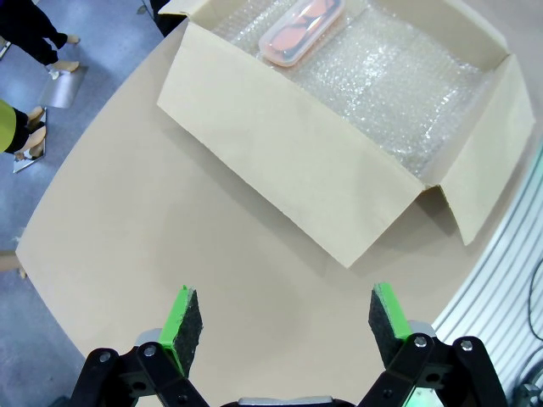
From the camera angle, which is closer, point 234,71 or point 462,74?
point 234,71

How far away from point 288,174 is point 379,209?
109 mm

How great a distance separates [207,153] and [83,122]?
5.099ft

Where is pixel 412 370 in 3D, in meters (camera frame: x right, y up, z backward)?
(0.042, -0.048, -0.075)

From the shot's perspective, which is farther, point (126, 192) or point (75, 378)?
point (75, 378)

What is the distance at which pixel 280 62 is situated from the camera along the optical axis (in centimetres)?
39.6

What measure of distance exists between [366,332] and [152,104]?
0.456 meters

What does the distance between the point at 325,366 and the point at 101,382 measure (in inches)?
13.91

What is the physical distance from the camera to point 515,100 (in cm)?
29.3

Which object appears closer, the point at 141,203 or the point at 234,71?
the point at 234,71

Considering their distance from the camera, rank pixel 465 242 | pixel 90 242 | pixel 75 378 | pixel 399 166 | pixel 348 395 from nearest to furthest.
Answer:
1. pixel 399 166
2. pixel 465 242
3. pixel 348 395
4. pixel 90 242
5. pixel 75 378

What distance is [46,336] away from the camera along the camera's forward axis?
136.7 cm

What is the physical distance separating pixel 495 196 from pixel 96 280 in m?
0.587

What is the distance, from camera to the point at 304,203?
1.139 feet

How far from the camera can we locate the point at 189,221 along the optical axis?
1.346 feet

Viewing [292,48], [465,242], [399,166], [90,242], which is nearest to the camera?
[399,166]

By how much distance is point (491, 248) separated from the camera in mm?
355

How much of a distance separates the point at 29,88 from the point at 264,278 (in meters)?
2.388

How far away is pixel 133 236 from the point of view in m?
0.418

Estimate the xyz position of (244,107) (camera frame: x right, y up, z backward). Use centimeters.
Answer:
(-3.0, 11.7, -34.2)

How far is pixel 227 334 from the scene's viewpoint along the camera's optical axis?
38.6cm

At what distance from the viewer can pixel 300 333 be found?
37.6 cm

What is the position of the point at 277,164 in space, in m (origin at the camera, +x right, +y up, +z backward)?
(0.008, 0.049, -0.346)
